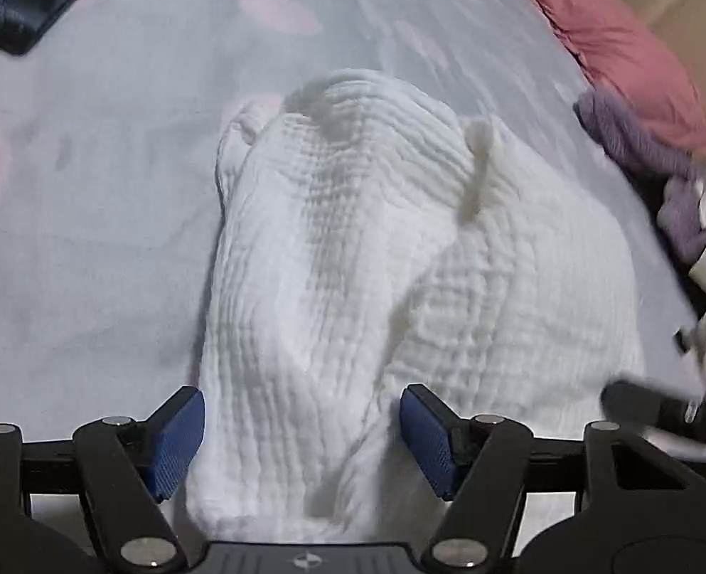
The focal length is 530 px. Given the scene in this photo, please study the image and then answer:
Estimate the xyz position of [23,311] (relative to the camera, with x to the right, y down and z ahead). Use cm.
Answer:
(-11.5, 0.9, 16.0)

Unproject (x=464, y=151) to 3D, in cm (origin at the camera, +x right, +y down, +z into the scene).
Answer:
(4.8, -5.6, 21.5)

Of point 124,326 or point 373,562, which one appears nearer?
point 373,562

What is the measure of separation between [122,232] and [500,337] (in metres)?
0.149

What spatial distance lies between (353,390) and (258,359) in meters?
0.031

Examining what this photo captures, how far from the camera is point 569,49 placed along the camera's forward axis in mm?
993

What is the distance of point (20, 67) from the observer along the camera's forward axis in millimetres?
206

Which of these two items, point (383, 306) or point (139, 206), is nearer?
point (383, 306)

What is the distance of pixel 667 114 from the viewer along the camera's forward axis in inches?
37.06

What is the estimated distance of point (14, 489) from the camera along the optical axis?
2.60 inches

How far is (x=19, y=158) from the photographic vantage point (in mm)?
185

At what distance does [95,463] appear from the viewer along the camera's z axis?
76mm

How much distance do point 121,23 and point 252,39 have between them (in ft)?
0.304

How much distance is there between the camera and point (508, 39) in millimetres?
709

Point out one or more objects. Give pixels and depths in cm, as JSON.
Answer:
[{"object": "pink pillow", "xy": [616, 45], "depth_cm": 96.0}]

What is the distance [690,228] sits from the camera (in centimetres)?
56.6

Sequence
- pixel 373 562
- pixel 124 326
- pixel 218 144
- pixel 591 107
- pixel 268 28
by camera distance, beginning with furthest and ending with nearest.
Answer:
1. pixel 591 107
2. pixel 268 28
3. pixel 218 144
4. pixel 124 326
5. pixel 373 562

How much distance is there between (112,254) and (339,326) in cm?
9.7
